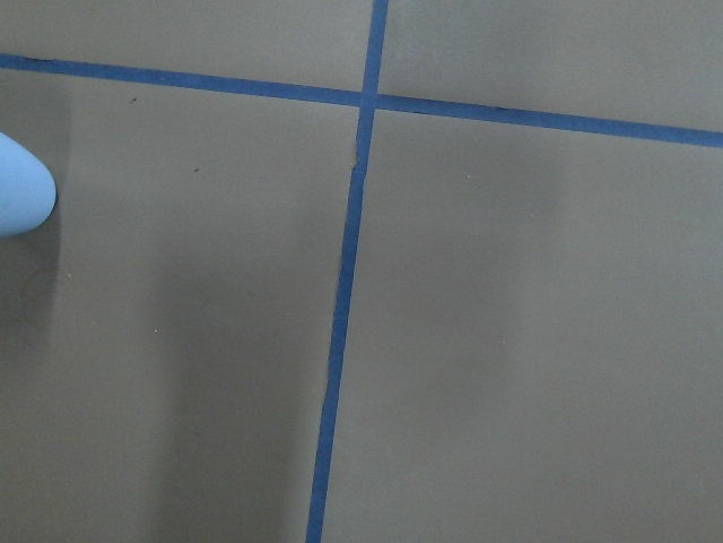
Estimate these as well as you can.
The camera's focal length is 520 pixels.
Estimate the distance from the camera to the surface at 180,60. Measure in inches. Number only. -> 14.1
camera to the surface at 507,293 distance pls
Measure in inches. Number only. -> 13.7
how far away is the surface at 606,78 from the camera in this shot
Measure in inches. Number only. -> 13.8
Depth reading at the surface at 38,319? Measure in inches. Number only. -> 14.0
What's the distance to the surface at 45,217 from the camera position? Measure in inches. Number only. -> 13.8
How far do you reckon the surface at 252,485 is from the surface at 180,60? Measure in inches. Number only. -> 11.5
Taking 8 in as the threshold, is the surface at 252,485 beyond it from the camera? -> Yes.
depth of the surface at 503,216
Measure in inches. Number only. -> 13.8
